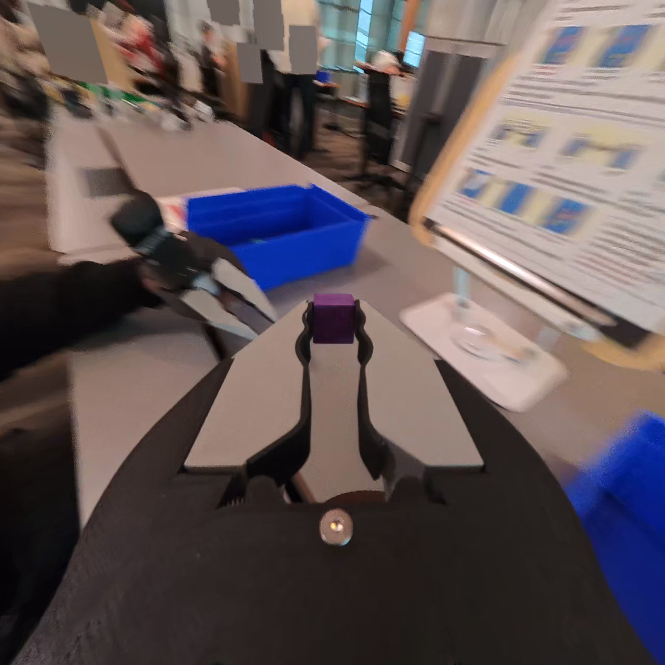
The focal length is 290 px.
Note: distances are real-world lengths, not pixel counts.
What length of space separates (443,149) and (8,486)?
3.622ft

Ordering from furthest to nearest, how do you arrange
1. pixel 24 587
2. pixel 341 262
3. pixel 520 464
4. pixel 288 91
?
pixel 288 91 > pixel 341 262 > pixel 24 587 > pixel 520 464

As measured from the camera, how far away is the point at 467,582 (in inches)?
1.71

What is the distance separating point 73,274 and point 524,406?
62.6 cm

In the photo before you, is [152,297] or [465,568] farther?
[152,297]

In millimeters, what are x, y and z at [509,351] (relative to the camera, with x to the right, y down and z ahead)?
(284, 31, 452)

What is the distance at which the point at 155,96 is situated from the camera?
2.090 metres

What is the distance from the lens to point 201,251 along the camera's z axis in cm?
33.3

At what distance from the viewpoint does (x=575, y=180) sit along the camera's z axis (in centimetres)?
28.6

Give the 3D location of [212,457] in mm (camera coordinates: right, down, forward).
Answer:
(-27, 28, 65)

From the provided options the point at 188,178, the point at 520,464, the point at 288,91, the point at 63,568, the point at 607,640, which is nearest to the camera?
the point at 607,640

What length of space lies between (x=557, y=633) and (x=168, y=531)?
62 millimetres

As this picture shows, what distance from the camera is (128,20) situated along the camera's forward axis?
12.094ft

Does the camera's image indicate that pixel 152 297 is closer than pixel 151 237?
No

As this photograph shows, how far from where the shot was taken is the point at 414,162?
0.834 metres

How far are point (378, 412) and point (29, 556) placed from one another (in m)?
0.524

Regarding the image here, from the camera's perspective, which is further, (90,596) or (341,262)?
(341,262)

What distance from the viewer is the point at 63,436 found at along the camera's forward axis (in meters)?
0.448

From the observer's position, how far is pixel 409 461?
0.065 metres

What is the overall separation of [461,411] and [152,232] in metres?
0.319

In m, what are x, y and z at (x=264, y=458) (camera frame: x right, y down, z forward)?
(-0.015, 0.029, 0.065)

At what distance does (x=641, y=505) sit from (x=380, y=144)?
3064 millimetres

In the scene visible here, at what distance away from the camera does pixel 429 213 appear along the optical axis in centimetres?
40.7
